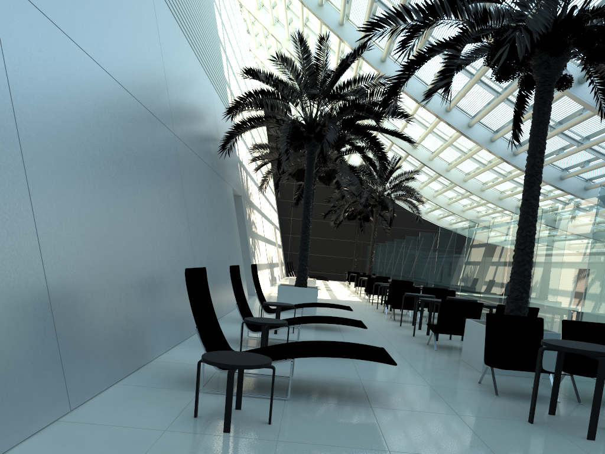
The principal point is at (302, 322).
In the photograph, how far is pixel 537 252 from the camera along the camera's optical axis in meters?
9.61

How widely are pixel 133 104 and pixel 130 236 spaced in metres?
1.98

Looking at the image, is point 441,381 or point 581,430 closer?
point 581,430

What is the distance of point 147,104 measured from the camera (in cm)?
721

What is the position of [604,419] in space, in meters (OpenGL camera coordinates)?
(3.05, -0.97, -5.20)

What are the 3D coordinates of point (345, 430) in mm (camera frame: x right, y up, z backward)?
(345, -862, -4147)

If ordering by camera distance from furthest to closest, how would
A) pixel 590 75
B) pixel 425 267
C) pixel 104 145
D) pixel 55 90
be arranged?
1. pixel 425 267
2. pixel 590 75
3. pixel 104 145
4. pixel 55 90

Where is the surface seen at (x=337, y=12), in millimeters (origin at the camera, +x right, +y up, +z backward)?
(1204, 10818, -17940)

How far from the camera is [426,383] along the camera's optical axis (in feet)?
20.0

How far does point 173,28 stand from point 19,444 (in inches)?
351

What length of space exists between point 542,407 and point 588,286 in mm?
2349

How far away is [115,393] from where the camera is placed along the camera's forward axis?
4596 millimetres

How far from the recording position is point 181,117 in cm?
931

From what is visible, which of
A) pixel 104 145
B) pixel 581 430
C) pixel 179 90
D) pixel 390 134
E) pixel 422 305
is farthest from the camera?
pixel 390 134

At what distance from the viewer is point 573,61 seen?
40.5 ft

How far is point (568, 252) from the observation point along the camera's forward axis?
8447 mm

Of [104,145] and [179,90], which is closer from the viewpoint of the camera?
[104,145]

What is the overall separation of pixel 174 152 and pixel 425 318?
8.49 meters

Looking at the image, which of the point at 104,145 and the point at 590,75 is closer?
the point at 104,145

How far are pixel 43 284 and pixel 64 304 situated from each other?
12.1 inches

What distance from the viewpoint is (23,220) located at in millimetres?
3674

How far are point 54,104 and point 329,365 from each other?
4.14 meters

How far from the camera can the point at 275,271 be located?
2750 cm
